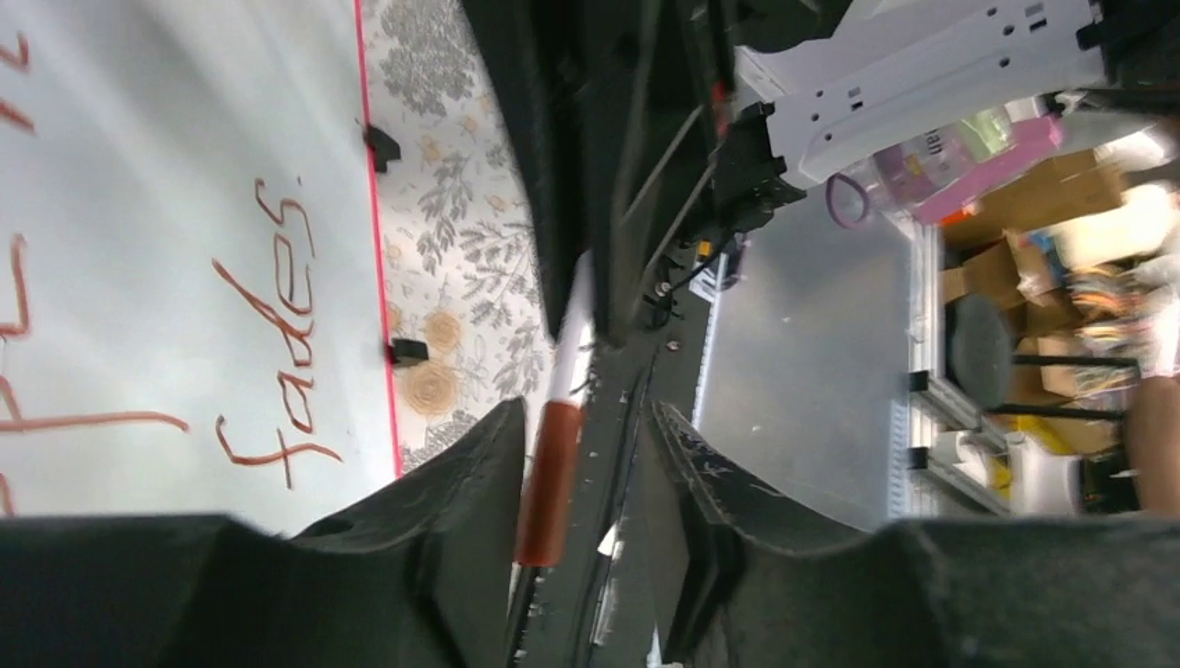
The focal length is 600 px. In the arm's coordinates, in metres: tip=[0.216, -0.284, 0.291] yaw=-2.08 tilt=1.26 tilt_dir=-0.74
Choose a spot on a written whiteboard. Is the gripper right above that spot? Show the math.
Written whiteboard: at (198, 386)
Where the gripper would land: (562, 421)
Error right in the image ≈ -0.079 m
Error up in the image ≈ 0.023 m
Image right, in the arm's axes = (cos(yaw), sin(yaw)) = (cos(-2.08), sin(-2.08)) = (-0.487, -0.873)
Image up, in the arm's axes = (-sin(yaw), cos(yaw)) = (0.873, -0.487)
Move = error right * image right + error up * image up = -0.079 * (-0.487, -0.873) + 0.023 * (0.873, -0.487) = (0.059, 0.058) m
Goal = tip + move = (0.216, -0.284) + (0.059, 0.058) = (0.275, -0.226) m
Length of the move = sqrt(0.059^2 + 0.058^2) = 0.083 m
Lined up (within 0.02 m)? 0.083 >= 0.02, so no
